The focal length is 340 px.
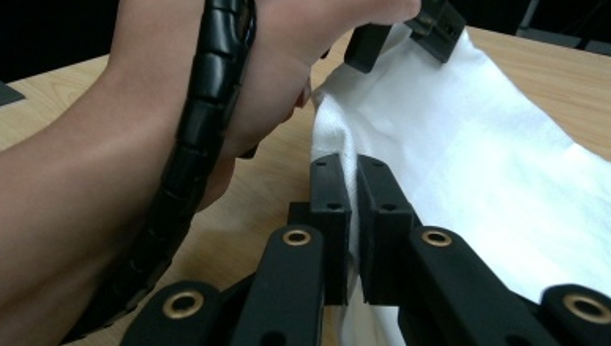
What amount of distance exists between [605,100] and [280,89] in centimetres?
39.9

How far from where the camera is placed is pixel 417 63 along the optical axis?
19.4 centimetres

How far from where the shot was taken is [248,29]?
0.078m

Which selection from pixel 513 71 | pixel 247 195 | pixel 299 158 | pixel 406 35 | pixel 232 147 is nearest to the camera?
pixel 232 147

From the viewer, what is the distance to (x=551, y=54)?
0.436 m

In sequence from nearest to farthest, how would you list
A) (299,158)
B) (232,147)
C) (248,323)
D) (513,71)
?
(248,323) → (232,147) → (299,158) → (513,71)

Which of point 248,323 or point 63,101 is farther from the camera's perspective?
point 63,101

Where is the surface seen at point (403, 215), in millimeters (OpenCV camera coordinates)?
(26, 11, 91)

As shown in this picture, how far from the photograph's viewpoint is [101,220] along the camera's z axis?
74 millimetres

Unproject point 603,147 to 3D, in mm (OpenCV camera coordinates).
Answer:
(235, -20, 264)

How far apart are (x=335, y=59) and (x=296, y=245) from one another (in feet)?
1.074

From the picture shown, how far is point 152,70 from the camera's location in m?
0.078

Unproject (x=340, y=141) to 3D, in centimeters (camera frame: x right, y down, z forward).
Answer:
(1.3, -1.2, 13.0)

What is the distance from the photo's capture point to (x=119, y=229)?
0.260 feet

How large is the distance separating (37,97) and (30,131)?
5.6 cm

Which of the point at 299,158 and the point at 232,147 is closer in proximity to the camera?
the point at 232,147

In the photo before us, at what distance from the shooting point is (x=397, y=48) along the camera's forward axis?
0.602 feet

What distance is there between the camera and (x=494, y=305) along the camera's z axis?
6.4cm

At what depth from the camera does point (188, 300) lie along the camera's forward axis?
7.0 centimetres

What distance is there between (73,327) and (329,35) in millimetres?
109

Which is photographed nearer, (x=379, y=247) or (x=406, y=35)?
(x=379, y=247)

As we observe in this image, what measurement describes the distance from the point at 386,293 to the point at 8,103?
1.032 feet

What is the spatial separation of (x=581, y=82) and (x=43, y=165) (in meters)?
0.476
